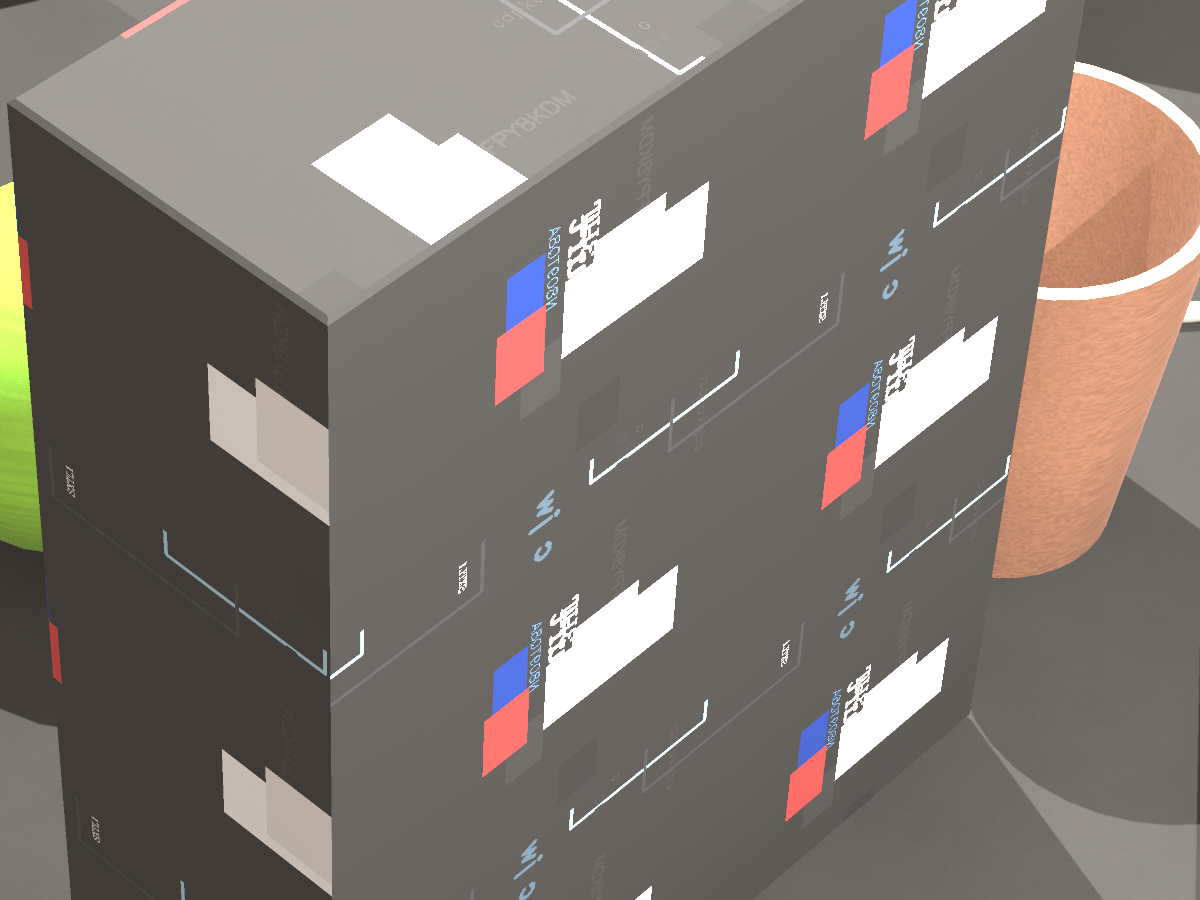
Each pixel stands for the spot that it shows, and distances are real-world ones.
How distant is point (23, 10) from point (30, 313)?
32.3cm

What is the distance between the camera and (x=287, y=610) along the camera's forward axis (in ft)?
1.816

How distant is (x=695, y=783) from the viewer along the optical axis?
665 millimetres

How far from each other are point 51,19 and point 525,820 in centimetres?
30.6

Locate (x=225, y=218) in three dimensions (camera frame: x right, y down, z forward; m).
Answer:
(-0.048, -0.030, 0.520)

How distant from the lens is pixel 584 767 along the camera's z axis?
0.630 meters

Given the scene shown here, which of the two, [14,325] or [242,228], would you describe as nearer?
[242,228]

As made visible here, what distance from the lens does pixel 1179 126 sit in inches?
28.98

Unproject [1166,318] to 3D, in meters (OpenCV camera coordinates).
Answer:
(0.100, -0.023, 0.721)

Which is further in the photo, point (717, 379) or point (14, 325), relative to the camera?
point (14, 325)

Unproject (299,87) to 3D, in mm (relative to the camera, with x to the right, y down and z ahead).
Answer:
(-40, -48, 539)

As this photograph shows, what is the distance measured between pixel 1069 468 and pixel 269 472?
242 mm

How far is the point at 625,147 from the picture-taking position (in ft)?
1.775

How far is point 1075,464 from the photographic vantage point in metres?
0.742

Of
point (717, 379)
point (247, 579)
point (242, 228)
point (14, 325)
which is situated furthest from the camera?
point (14, 325)

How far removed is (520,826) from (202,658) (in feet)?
0.228

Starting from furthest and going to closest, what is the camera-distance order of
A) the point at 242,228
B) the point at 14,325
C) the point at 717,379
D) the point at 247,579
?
the point at 14,325, the point at 717,379, the point at 247,579, the point at 242,228

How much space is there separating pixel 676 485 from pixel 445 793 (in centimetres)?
5.7

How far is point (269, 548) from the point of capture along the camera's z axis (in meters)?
0.548

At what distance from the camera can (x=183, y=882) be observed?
621 mm

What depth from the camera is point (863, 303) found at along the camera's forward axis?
2.034 ft
